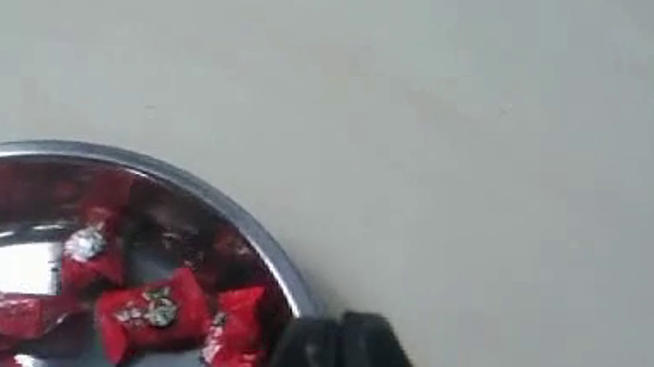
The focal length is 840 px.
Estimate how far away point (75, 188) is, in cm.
33.2
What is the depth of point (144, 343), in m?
0.311
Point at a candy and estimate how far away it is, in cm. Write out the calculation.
Position in the image: (164, 314)
Edge pixels: (101, 335), (205, 301)
Size in the image = √((205 − 101)² + (335 − 301)²) = 109 px
Physical size ≈ 4.0 cm
Depth = focal length × physical size ÷ size in the image = 840 × 4.0 ÷ 109 = 30.8 cm
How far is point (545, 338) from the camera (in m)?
0.331
